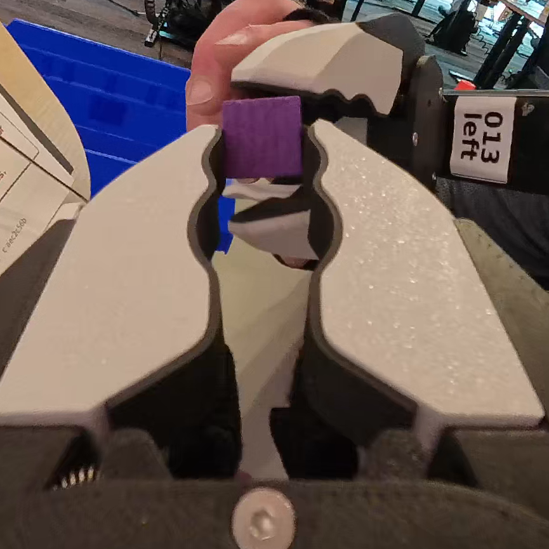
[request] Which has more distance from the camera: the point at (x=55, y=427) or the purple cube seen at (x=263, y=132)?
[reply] the purple cube seen at (x=263, y=132)
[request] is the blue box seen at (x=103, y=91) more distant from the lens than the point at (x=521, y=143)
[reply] yes
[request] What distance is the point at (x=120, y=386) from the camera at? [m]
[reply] 0.069 m
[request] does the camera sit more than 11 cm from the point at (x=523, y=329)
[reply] no
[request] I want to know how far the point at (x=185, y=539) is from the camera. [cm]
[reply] 5.4 cm
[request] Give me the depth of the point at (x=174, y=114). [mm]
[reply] 564 mm
